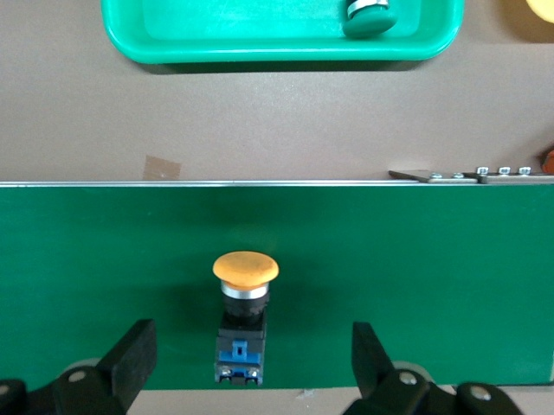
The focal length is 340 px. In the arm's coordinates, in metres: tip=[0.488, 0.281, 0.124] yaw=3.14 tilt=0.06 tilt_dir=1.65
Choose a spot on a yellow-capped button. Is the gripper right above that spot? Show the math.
Yellow-capped button: at (245, 270)
Spot straight below the gripper: (259, 306)
Offset right in the image ≈ -0.008 m
Offset up in the image ≈ 0.019 m
Image right, in the arm's axes = (cos(yaw), sin(yaw)) = (cos(3.14), sin(3.14)) = (-1.000, 0.002)
Image up, in the arm's axes = (-sin(yaw), cos(yaw)) = (-0.002, -1.000)
Move = offset right × image right + offset up × image up = -0.008 × (-1.000, 0.002) + 0.019 × (-0.002, -1.000) = (0.008, -0.019) m
Target = tip + move = (0.488, 0.281) + (0.008, -0.019) = (0.496, 0.262) m
Distance to move = √(0.008² + (-0.019)²) = 0.021 m
Lined up (within 0.02 m)? 0.021 ≥ 0.02, so no
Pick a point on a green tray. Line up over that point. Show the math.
Green tray: at (151, 30)
Spot straight below the gripper: (259, 306)
Offset right in the image ≈ -0.083 m
Offset up in the image ≈ 0.178 m
Image right, in the arm's axes = (cos(yaw), sin(yaw)) = (cos(3.14), sin(3.14)) = (-1.000, 0.002)
Image up, in the arm's axes = (-sin(yaw), cos(yaw)) = (-0.002, -1.000)
Move = offset right × image right + offset up × image up = -0.083 × (-1.000, 0.002) + 0.178 × (-0.002, -1.000) = (0.083, -0.178) m
Target = tip + move = (0.488, 0.281) + (0.083, -0.178) = (0.571, 0.103) m
Distance to move = √(0.083² + (-0.178)²) = 0.196 m
Lined up before moving (within 0.02 m)? 0.196 ≥ 0.02, so no
